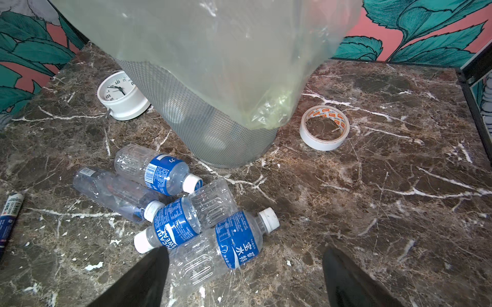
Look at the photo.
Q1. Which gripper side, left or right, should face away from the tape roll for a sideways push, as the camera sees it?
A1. left

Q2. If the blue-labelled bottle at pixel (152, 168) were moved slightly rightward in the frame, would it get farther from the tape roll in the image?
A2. no

